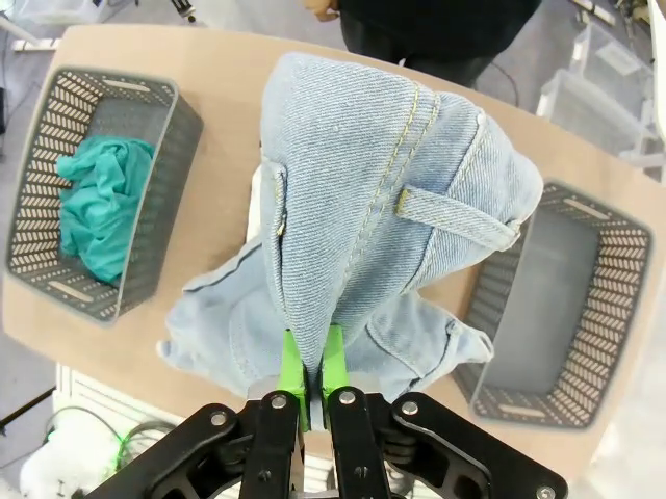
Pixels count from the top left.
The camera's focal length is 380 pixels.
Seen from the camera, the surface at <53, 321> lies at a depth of 52.5 cm.
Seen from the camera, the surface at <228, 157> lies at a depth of 50.5 cm.
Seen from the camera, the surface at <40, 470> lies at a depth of 46.3 cm.
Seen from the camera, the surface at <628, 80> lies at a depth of 131.9 cm.
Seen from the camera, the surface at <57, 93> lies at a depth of 39.1 cm.
